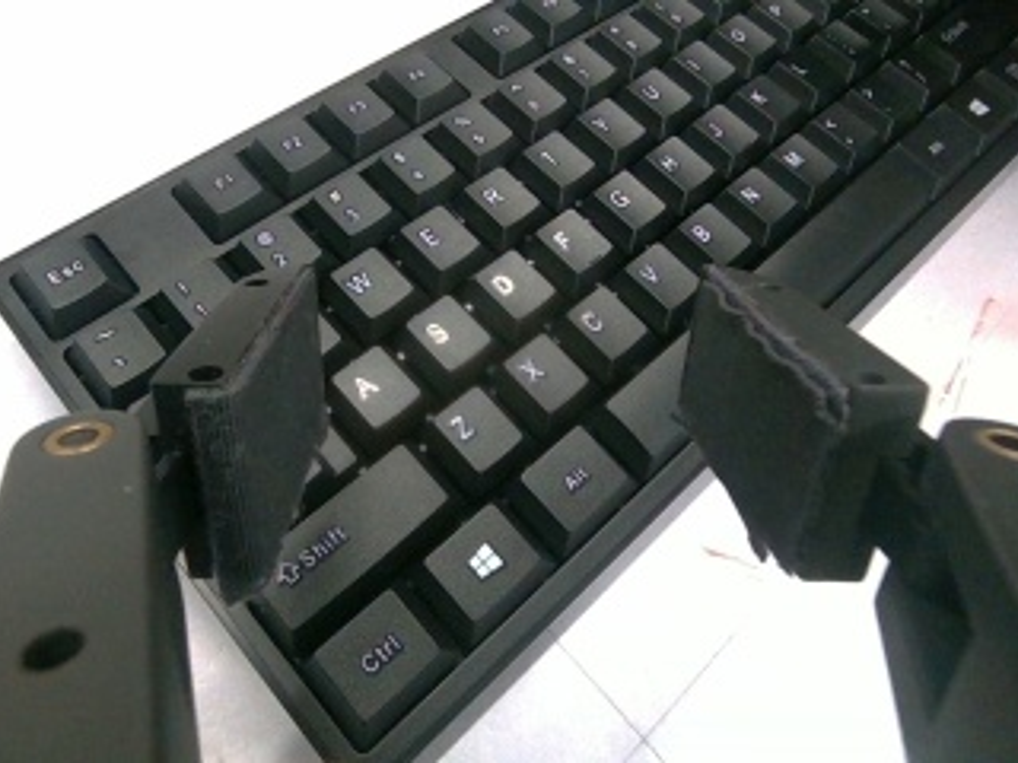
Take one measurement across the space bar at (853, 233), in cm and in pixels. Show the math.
True size ~ 1.7 cm
Edge pixels: (828, 207), (877, 257)
Apparent size = sqrt((877 - 828)**2 + (257 - 207)**2) = 70 px
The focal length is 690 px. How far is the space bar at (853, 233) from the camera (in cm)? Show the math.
Distance from the camera = focal length * true size / apparent size = 690 * 1.7 / 70 = 16.8 cm
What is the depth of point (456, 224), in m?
0.153
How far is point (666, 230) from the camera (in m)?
0.165
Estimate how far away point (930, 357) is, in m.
0.174
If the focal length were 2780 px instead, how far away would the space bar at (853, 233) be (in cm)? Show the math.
Distance from the camera = focal length * true size / apparent size = 2780 * 1.7 / 70 = 67.5 cm
